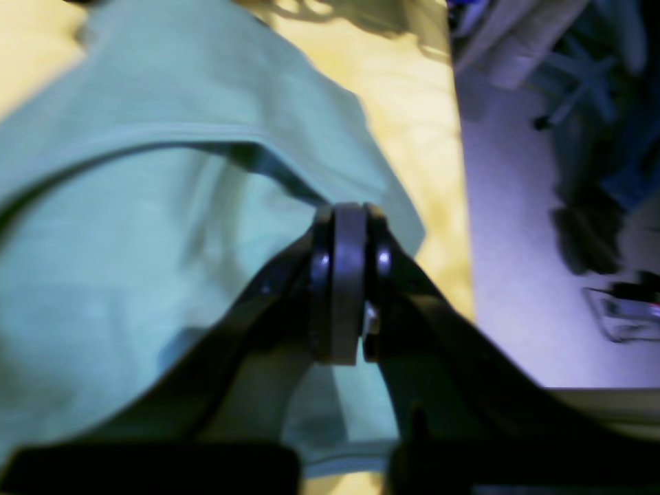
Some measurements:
the spot at (584, 344) camera distance - 123 cm
the spot at (448, 259) depth (from camera) - 24 cm
viewer distance to the spot at (251, 392) - 7 cm
the spot at (513, 68) distance from lens - 119 cm
the spot at (600, 85) camera range - 156 cm
